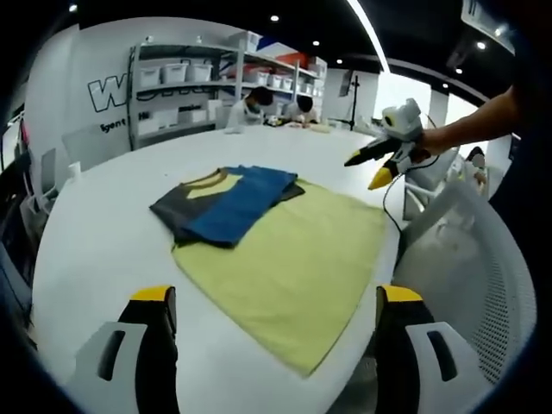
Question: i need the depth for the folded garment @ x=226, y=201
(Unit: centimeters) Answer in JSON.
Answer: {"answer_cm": 35.7}

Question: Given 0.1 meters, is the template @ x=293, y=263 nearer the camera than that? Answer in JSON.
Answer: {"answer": false}

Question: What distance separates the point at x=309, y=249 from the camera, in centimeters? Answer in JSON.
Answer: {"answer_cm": 26.7}

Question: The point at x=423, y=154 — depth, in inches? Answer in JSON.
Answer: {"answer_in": 11.6}

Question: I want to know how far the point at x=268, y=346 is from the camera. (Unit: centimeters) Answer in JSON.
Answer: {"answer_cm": 14.2}

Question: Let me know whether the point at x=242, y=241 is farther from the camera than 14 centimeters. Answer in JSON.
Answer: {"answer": true}

